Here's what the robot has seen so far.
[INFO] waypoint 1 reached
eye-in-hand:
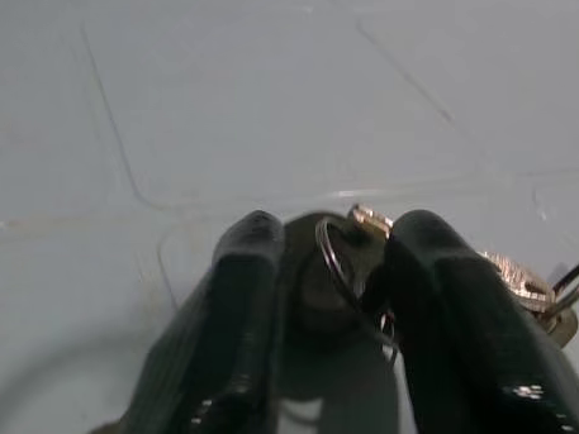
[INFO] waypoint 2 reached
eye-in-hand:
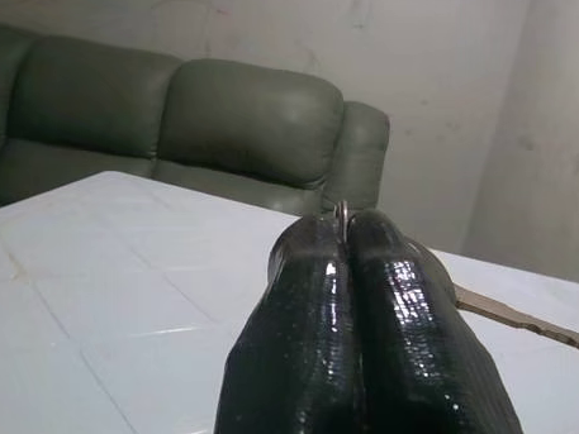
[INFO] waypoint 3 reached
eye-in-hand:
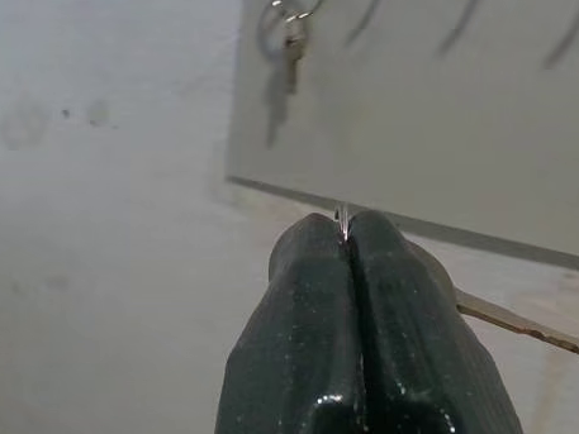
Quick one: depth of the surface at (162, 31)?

about 16.1 in

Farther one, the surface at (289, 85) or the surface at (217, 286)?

the surface at (217, 286)

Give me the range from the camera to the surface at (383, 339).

about 2.5 in

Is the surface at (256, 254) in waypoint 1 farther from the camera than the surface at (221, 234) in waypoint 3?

no

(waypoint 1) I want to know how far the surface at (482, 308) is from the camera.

about 2.6 in

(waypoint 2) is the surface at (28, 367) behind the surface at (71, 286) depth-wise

no

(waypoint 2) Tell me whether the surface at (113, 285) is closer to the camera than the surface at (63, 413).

no

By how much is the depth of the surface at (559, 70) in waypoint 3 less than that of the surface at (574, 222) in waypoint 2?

29.1 in

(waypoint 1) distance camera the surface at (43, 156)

about 5.5 in

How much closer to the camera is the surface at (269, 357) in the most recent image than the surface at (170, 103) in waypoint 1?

4.0 in

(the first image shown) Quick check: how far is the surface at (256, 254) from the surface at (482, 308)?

about 1.4 in

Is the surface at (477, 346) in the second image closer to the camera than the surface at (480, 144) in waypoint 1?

yes

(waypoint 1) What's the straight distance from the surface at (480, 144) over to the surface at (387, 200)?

about 1.9 in

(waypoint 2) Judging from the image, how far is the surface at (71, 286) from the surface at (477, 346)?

about 16.9 in

